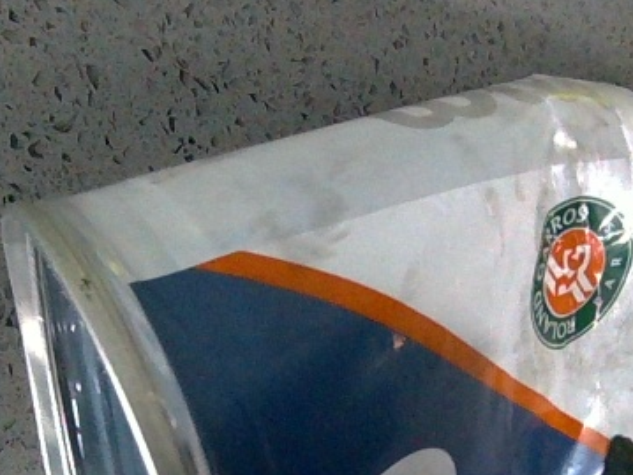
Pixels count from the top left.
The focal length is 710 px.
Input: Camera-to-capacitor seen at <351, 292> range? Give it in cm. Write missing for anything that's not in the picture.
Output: missing
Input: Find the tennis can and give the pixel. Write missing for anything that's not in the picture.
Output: <443, 343>
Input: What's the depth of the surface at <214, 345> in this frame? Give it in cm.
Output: Roughly 7.8 centimeters.
